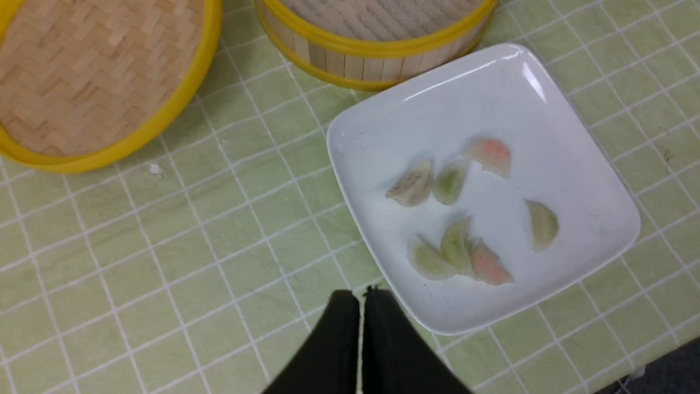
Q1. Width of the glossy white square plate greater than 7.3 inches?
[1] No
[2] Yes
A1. 2

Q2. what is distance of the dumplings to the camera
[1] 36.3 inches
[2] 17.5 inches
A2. 2

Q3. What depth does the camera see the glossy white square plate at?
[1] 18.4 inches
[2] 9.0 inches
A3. 1

